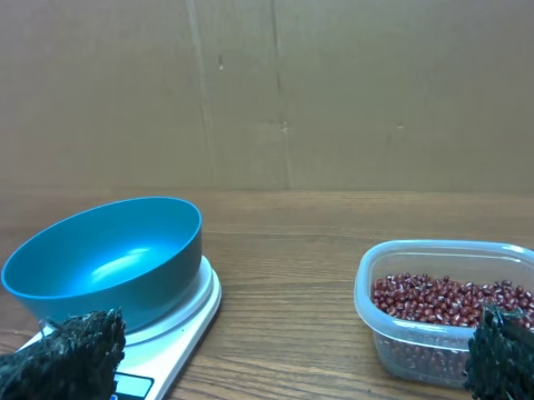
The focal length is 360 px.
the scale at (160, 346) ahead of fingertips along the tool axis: 6.3 inches.
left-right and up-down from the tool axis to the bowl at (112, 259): 8.3 inches to the left, 6.1 inches down.
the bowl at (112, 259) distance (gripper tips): 14.4 inches.
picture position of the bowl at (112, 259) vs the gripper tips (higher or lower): Higher.
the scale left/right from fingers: 4.9 inches to the left.
